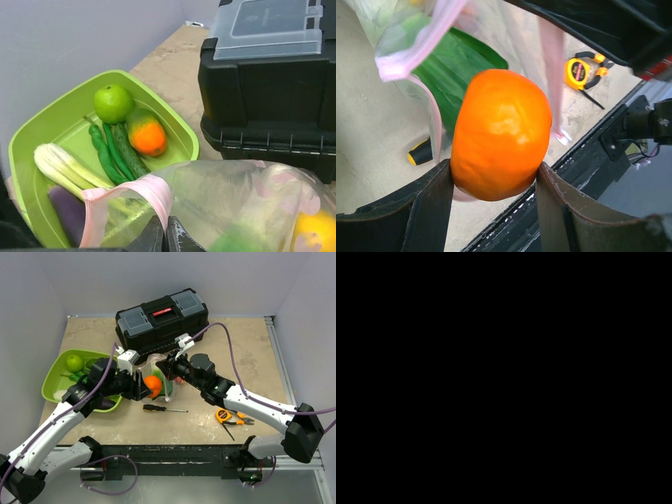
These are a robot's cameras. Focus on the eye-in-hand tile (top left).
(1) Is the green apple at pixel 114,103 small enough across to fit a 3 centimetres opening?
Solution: no
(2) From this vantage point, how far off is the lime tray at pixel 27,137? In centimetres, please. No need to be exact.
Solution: 58 centimetres
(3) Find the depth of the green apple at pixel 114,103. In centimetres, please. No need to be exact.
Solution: 56 centimetres
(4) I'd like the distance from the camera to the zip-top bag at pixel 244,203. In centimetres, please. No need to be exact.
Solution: 27 centimetres
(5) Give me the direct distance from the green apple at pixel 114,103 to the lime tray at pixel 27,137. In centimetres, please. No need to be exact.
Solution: 19 centimetres
